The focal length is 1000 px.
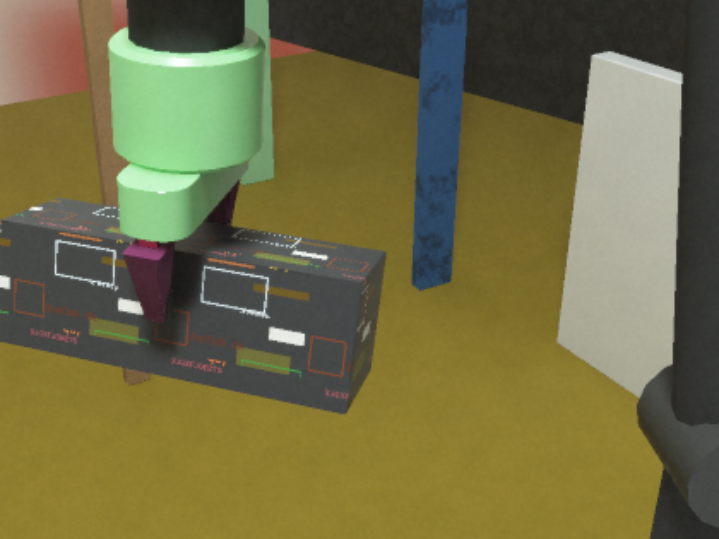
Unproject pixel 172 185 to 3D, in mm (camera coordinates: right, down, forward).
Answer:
(-86, -39, 451)

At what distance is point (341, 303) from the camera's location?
0.483m

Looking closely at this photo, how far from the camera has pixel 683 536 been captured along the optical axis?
2.074 ft

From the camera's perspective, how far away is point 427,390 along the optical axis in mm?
2428

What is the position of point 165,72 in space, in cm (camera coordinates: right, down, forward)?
(-8.6, -8.7, 43.7)

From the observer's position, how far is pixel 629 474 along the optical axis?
2.166 meters

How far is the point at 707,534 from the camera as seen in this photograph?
2.047 ft

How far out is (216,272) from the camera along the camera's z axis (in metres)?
0.492

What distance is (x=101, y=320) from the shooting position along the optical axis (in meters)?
0.512

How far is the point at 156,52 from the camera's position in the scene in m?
0.443

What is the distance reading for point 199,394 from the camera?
2395mm

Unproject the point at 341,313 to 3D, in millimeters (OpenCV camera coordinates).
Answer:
(-9, 22, 484)
